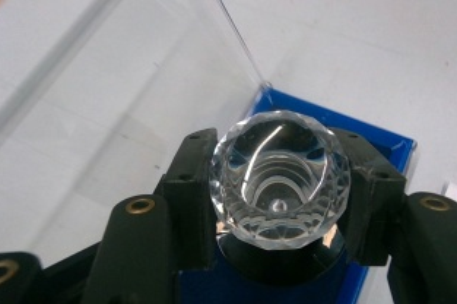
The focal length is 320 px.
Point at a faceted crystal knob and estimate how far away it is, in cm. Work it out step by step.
Location: (278, 177)
Opposite edges: (280, 111), (280, 249)
Size in the image = 249 - 111 = 138 px
Actual size ≈ 4.2 cm
Distance = focal length × actual size / size in the image = 320 × 4.2 / 138 = 9.7 cm
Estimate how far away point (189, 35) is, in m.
0.212
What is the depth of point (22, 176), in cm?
18.2
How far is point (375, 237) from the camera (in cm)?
8.6
